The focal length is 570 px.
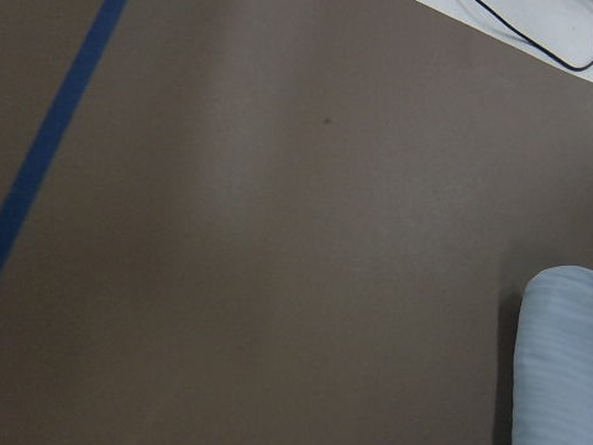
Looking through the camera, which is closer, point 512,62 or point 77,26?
point 77,26

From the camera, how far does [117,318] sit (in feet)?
0.790

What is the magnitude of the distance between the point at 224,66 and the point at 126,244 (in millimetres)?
111

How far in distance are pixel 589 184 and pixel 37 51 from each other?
0.322 meters

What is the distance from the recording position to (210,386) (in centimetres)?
24.1

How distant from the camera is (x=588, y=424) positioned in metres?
0.289

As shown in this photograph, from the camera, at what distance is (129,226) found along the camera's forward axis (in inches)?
10.14

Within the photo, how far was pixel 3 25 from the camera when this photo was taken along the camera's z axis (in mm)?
275

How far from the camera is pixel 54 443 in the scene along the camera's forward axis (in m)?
0.217

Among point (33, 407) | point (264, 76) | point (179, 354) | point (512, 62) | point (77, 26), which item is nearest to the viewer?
point (33, 407)

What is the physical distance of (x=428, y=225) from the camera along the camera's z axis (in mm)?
307

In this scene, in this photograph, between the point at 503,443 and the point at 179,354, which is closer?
the point at 179,354

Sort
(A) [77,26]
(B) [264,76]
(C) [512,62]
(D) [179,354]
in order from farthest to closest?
(C) [512,62], (B) [264,76], (A) [77,26], (D) [179,354]

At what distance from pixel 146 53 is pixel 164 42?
0.041 feet

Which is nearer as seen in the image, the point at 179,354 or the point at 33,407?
the point at 33,407

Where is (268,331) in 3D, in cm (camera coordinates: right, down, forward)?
(-1.2, 4.9, 25.7)

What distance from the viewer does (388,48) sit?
0.348 meters

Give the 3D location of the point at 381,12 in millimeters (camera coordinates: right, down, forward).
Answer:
(53, -130, 358)

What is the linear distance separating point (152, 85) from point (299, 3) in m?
0.108

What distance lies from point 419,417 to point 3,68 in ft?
0.810

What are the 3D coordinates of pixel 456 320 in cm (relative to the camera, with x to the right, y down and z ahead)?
(8.2, 5.0, 28.9)

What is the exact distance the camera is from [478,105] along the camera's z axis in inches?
13.93

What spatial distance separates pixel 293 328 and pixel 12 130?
0.150m
